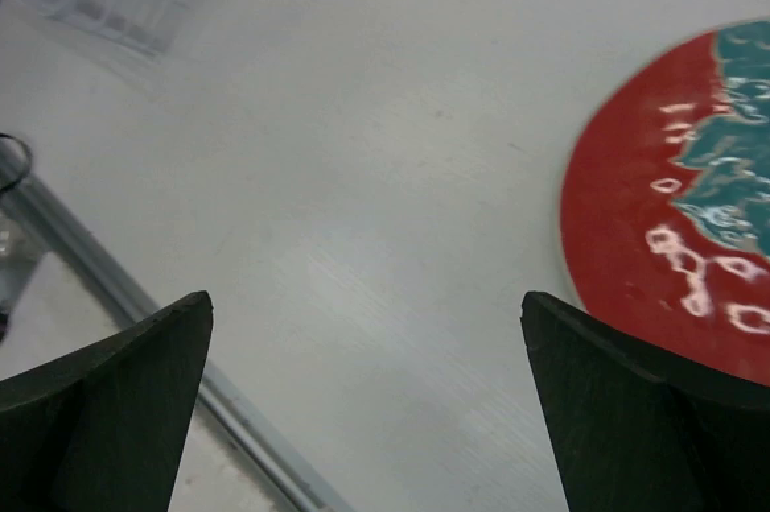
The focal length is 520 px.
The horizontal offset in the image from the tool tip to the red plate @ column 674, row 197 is 16.9 centimeters to the right.
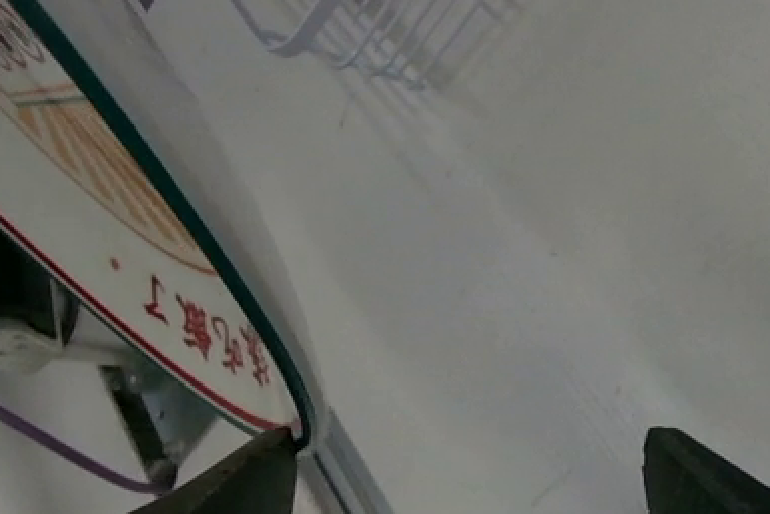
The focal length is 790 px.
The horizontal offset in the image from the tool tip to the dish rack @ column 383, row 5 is 5.2 centimeters to the left.
